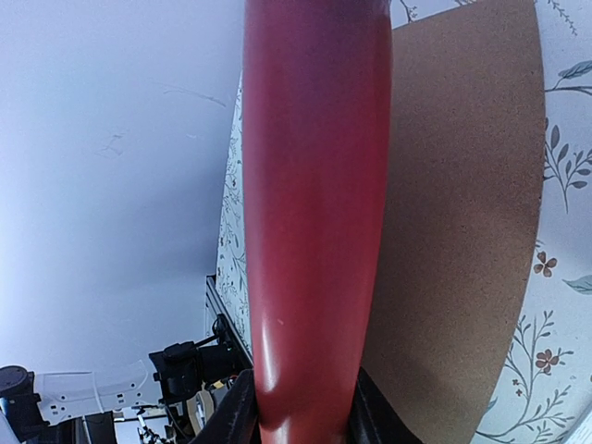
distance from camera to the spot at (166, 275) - 24.9 inches
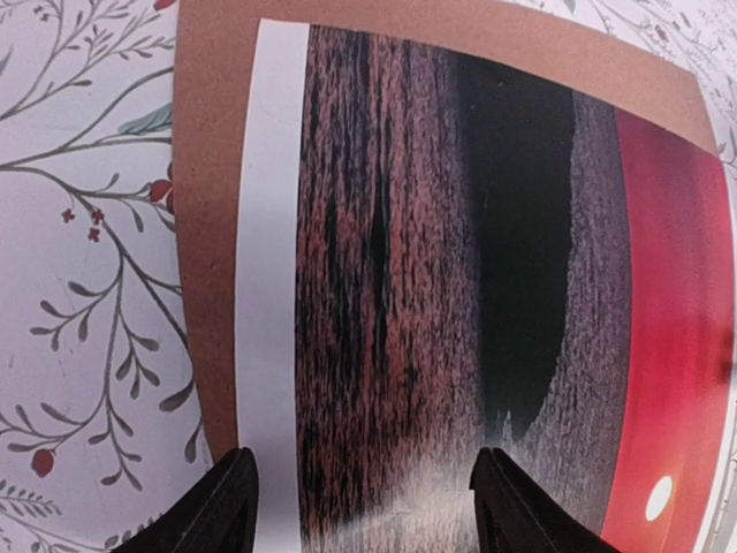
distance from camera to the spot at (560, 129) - 5.2 inches
